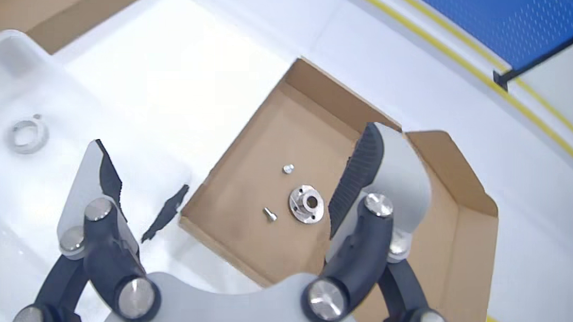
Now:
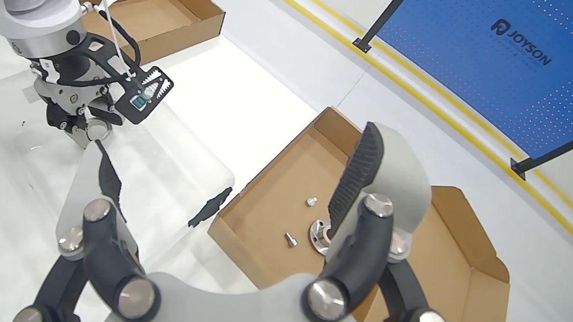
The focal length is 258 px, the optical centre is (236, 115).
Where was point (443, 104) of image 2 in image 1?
[425, 23]
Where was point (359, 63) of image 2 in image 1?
out of view
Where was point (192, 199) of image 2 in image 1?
[155, 192]
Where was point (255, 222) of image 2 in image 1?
[229, 203]
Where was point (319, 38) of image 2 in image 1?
out of view
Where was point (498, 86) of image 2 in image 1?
out of view
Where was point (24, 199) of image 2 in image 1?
out of view
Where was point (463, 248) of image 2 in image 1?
[450, 185]
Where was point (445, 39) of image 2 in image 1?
out of view
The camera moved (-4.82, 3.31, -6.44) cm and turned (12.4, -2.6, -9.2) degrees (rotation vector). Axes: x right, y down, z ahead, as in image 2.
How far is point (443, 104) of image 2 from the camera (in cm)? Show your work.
Same point in image 1: (425, 23)
Lens distortion: too large to triangulate
Depth ≈ 173.9 cm
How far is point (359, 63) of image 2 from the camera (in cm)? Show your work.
Same point in image 1: out of view, so can't triangulate
Depth ≈ 187.8 cm
